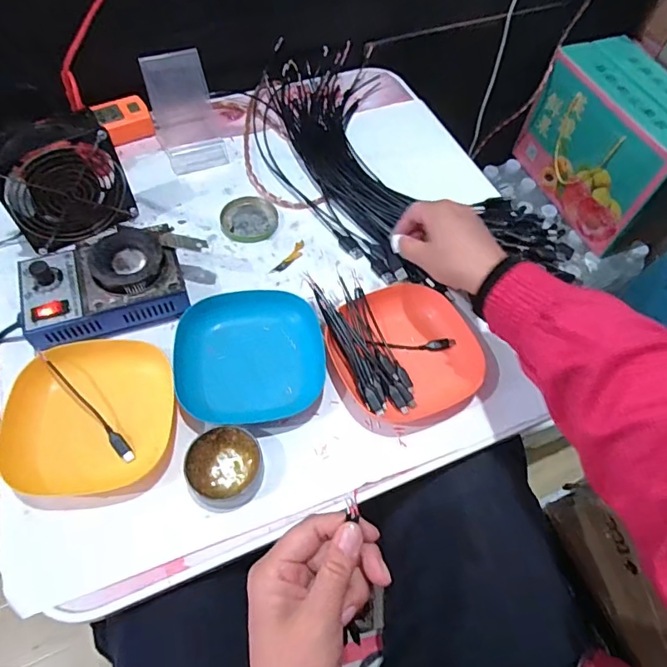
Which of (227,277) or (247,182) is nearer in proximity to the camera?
(227,277)

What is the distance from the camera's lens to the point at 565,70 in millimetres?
888

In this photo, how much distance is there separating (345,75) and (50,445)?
626 mm

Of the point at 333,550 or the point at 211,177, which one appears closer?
the point at 333,550

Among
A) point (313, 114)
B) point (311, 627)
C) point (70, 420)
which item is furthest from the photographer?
point (313, 114)

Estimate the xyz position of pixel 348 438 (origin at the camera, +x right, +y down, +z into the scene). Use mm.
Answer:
(13, 97, 450)

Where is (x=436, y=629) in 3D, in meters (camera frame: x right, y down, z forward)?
(0.090, 0.260, 0.430)

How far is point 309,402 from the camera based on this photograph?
0.464m

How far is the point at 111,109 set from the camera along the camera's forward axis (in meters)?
0.629

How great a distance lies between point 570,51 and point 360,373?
80.2 cm

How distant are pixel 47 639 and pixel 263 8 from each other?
3.345 feet

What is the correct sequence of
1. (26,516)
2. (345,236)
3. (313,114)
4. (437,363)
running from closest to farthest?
1. (26,516)
2. (437,363)
3. (345,236)
4. (313,114)

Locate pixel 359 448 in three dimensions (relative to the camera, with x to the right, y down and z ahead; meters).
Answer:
(0.024, 0.105, 0.445)

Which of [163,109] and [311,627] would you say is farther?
[163,109]

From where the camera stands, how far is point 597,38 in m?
0.894

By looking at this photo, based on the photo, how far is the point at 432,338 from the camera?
505 millimetres

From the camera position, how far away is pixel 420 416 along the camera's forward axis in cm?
46.1

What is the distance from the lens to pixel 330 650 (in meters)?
0.280

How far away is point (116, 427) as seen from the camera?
437 mm

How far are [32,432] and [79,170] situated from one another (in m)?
0.268

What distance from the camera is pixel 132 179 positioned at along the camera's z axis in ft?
1.996

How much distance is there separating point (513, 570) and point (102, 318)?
439mm

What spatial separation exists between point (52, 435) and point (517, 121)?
1016 mm
